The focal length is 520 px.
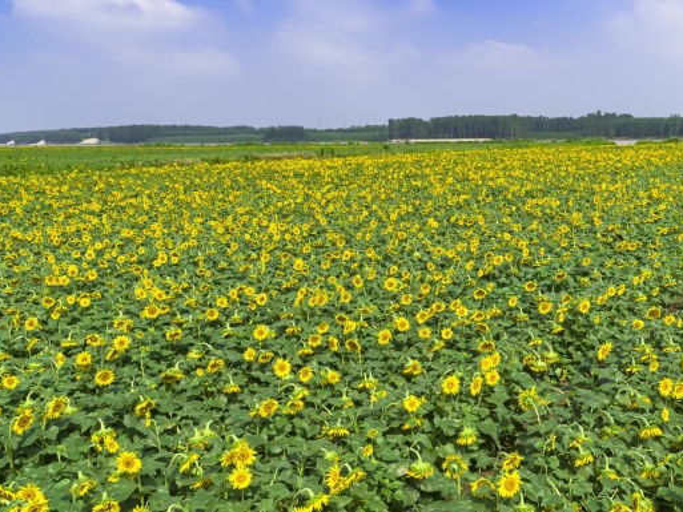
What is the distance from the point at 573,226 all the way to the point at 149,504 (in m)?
10.9

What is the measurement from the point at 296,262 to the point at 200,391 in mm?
3642

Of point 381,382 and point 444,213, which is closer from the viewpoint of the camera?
point 381,382

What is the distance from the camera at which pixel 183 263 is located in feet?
29.9

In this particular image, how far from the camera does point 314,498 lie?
2.91 meters

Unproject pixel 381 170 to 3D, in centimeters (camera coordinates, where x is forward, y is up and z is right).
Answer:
(2554, 421, 199)

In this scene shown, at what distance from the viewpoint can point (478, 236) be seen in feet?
36.0

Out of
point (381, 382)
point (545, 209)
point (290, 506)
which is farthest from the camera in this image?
point (545, 209)

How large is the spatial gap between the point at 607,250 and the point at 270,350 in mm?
6926

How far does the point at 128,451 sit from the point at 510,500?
2.47 metres

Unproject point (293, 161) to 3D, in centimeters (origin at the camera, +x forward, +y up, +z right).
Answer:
(3314, 602, -302)

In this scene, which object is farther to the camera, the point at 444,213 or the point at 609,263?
the point at 444,213

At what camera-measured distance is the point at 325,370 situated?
15.1ft

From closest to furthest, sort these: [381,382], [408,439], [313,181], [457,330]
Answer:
1. [408,439]
2. [381,382]
3. [457,330]
4. [313,181]

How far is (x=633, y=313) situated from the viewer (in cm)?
643

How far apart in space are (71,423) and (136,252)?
6.23 metres

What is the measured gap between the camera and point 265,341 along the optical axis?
560 cm

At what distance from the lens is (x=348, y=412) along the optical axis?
401cm

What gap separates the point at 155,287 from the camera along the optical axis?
7.27m

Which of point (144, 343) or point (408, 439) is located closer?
point (408, 439)

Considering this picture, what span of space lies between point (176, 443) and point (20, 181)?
74.0ft

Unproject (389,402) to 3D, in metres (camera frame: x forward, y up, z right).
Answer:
(4.03, -1.14, 0.38)

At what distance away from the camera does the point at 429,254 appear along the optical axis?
31.1ft
